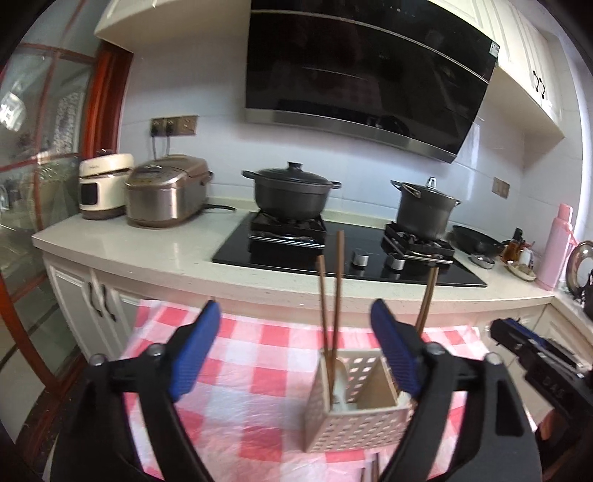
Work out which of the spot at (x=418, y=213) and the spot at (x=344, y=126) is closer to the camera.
In the depth comparison of the spot at (x=418, y=213) and the spot at (x=344, y=126), the closer one is the spot at (x=418, y=213).
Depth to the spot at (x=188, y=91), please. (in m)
The camera's distance to the spot at (x=188, y=91) comes out to 0.777 meters.
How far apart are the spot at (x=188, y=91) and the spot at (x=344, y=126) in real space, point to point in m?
distance from the spot at (x=188, y=91) to the spot at (x=344, y=126) is roughly 0.708 meters
